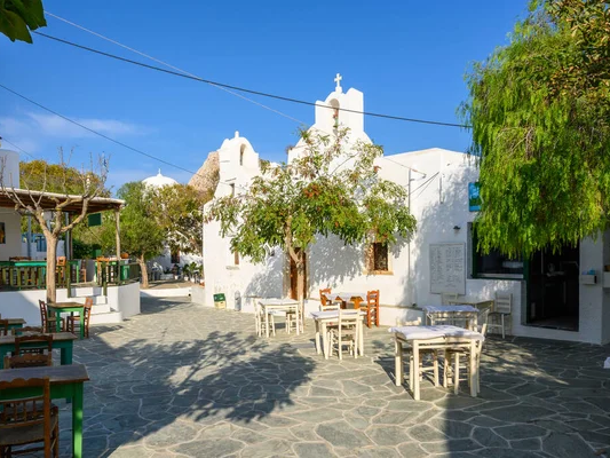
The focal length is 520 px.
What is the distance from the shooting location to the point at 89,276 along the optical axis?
1975 centimetres

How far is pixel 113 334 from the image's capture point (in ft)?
41.8

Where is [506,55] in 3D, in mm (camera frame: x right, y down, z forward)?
(3139, -2702, 8050)

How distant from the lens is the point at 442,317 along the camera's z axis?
961 centimetres

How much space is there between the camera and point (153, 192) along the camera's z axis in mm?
31563

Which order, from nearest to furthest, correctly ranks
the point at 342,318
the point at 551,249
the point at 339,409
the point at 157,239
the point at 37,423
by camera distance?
the point at 37,423 → the point at 339,409 → the point at 342,318 → the point at 551,249 → the point at 157,239

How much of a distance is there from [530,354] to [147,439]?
6957mm

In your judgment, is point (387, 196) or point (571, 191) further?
point (387, 196)

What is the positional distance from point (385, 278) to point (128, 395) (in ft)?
27.5

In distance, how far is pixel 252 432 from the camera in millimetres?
5545

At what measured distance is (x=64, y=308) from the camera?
38.2 ft

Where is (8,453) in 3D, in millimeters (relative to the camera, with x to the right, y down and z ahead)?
(-2496, 1894, 4335)

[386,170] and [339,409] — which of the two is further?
[386,170]

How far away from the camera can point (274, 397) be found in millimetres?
6866

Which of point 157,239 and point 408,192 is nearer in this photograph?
point 408,192

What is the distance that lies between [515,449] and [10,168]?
53.4 feet

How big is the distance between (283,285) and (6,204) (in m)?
9.05

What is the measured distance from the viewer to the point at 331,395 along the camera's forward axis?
6935mm

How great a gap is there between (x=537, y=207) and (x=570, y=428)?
3177 mm

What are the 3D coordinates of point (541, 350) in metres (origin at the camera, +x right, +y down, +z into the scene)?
(4.43, 2.28, 9.66)

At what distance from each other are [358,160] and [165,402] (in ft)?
27.1

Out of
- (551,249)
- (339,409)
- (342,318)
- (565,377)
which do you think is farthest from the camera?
(551,249)

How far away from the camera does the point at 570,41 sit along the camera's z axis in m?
6.68
